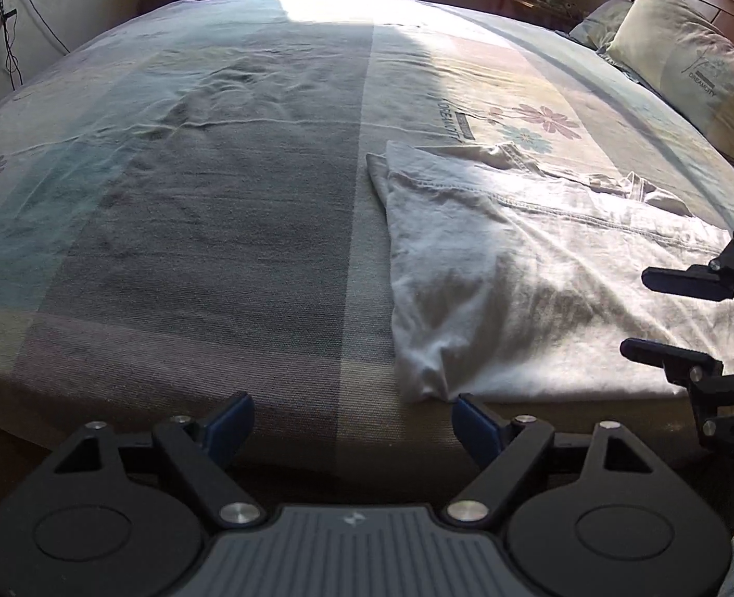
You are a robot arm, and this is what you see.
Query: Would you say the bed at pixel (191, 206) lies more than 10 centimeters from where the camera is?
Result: yes
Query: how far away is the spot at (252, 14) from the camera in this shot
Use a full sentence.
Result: The camera sees the spot at (252, 14) at a depth of 81 centimeters.
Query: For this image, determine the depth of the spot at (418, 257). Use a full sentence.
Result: In this image, the depth of the spot at (418, 257) is roughly 25 centimeters.
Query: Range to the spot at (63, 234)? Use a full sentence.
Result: Seen from the camera, the spot at (63, 234) lies at a depth of 26 centimeters.
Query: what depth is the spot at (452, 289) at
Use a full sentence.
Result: The z-distance from the camera to the spot at (452, 289) is 24 centimeters.
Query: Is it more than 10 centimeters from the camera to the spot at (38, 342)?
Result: yes
